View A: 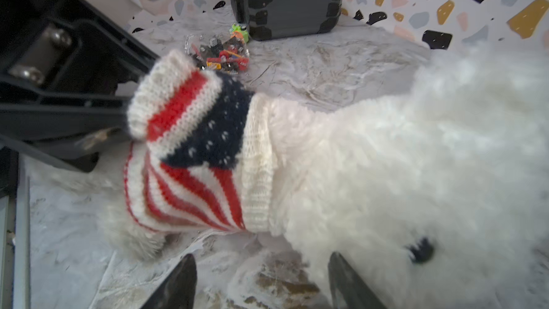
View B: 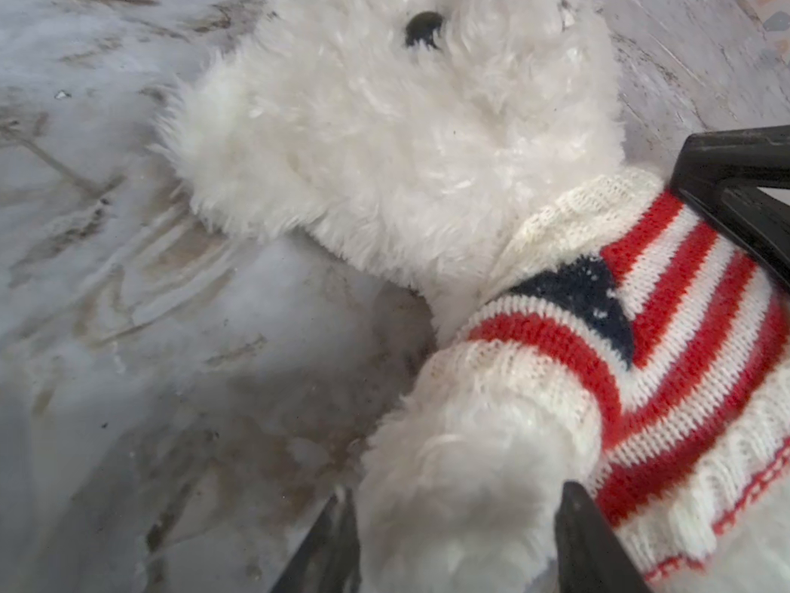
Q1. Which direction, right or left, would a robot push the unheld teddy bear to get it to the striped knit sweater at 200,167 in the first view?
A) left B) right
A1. A)

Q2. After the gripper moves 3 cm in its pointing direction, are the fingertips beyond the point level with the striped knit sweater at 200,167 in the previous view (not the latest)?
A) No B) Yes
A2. B)

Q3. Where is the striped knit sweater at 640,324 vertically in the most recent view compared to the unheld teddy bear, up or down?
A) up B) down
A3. B)

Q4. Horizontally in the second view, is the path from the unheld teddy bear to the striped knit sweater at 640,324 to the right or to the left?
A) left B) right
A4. B)

